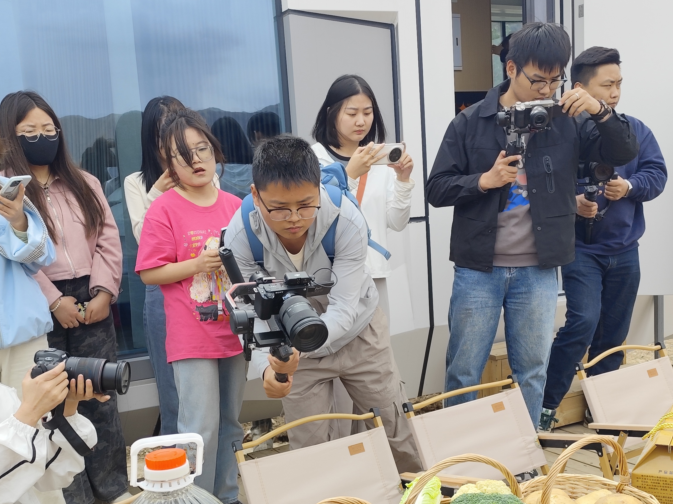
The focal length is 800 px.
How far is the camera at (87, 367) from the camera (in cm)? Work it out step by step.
Opposite edges: (34, 363), (130, 380)
Real size ≈ 23.8 cm
Apparent size = √((130 − 34)² + (380 − 363)²) = 97 px
Depth = focal length × real size ÷ apparent size = 800 × 23.8 ÷ 97 = 196.3 cm
